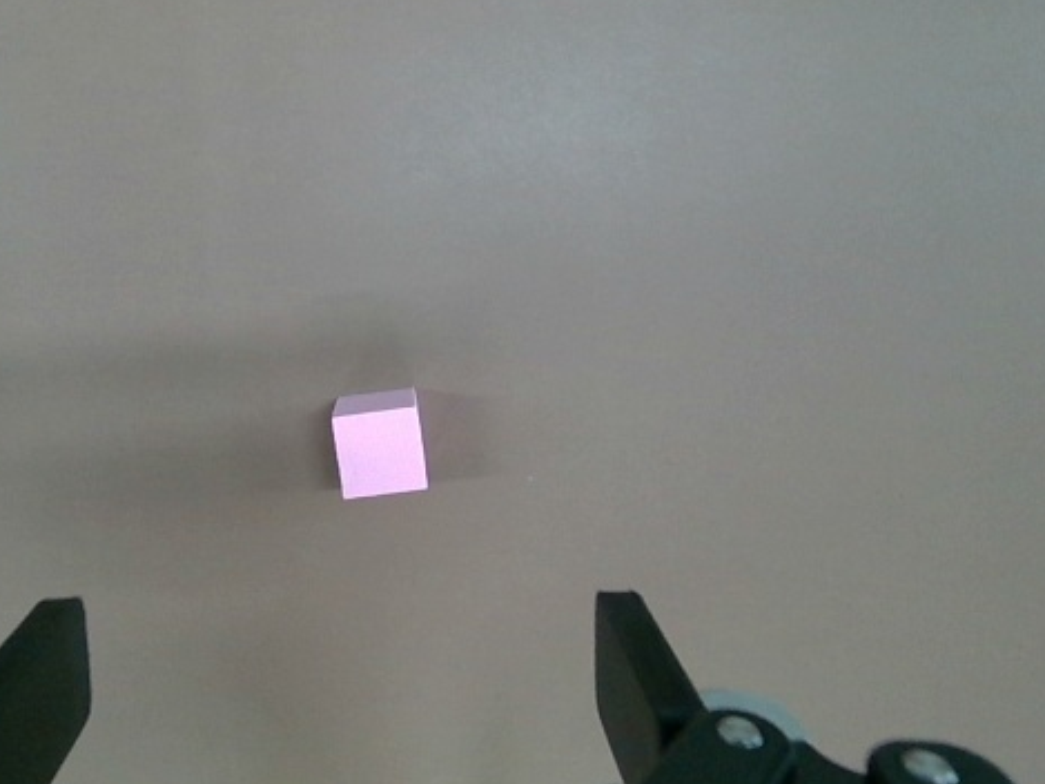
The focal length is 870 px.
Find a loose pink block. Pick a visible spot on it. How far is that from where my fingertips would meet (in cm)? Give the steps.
Where the fingertips would meet: at (343, 609), depth ~ 16.4 cm
Loose pink block: at (377, 442), depth ~ 60.5 cm
Ahead = object depth - fingertip depth = 60.5 - 16.4 = 44.1 cm
Right of the fingertips ~ -0.5 cm
Down from the fingertips ~ 4.3 cm
Straight-line distance = sqrt(ahead**2 + right**2 + down**2) = sqrt(44.1**2 + (-0.5)**2 + 4.3**2) = 44.3 cm
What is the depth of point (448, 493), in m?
0.666
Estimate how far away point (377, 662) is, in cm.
68.1
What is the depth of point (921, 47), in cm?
62.2
